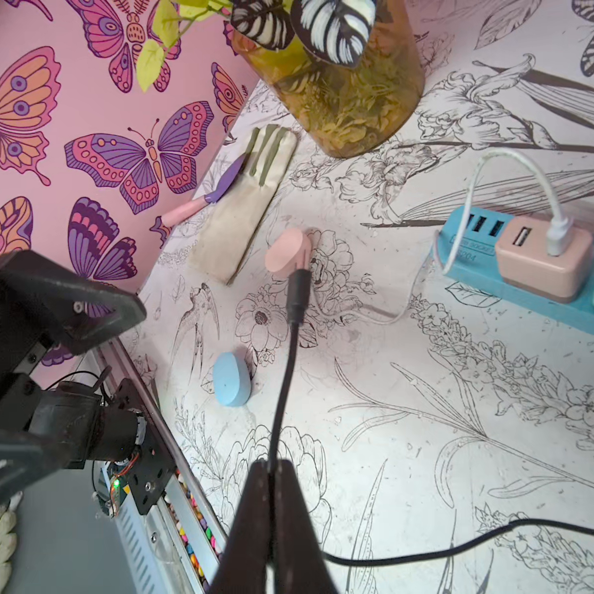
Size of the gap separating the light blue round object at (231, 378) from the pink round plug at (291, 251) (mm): 98
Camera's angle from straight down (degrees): 42
